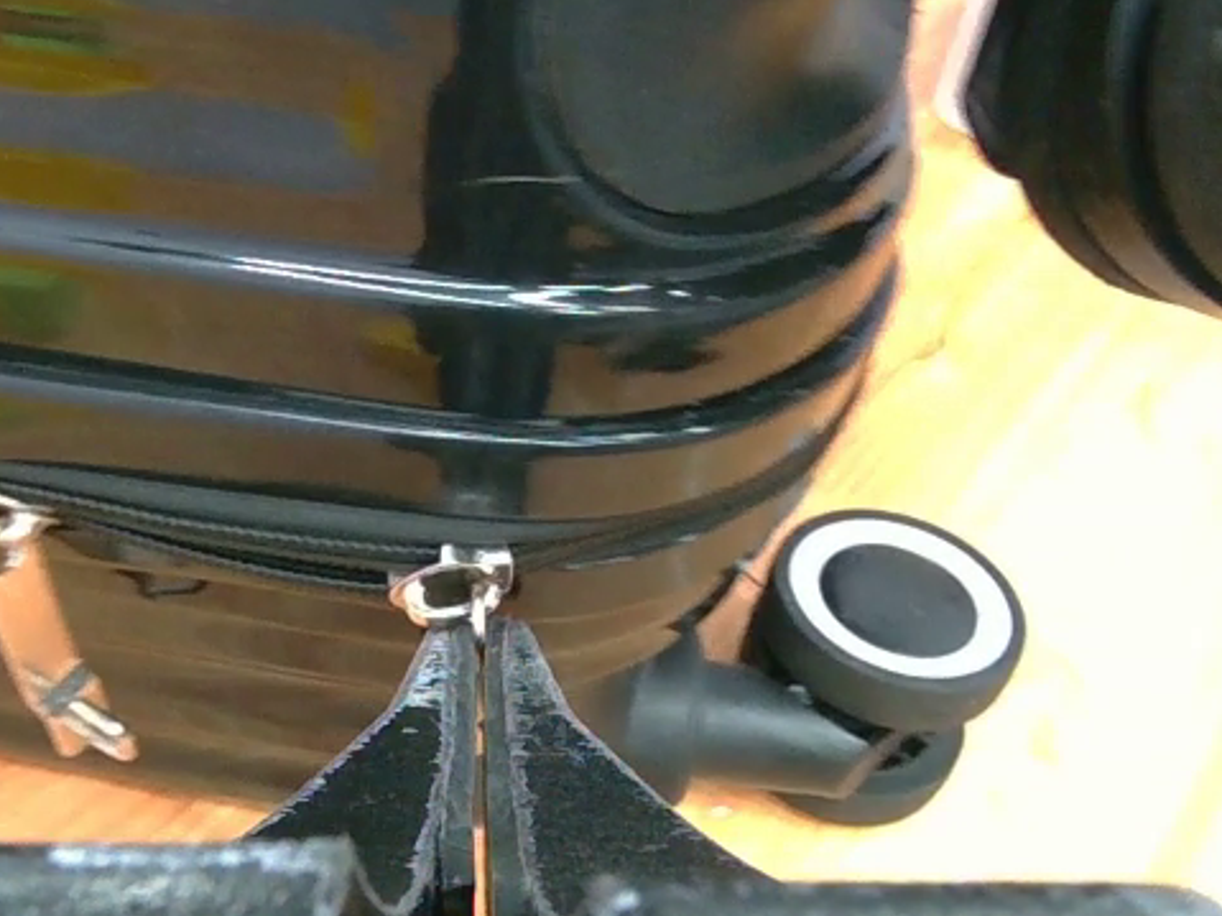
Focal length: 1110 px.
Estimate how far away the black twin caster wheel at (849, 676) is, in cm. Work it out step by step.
Actual size ≈ 7.1 cm
Opposite edges: (735, 781), (982, 556)
Size in pixels = √((982 - 735)² + (781 - 556)²) = 334 px
Distance = focal length × actual size / size in pixels = 1110 × 7.1 / 334 = 23.6 cm
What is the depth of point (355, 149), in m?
0.10
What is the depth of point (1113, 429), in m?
0.35
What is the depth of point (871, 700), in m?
0.22
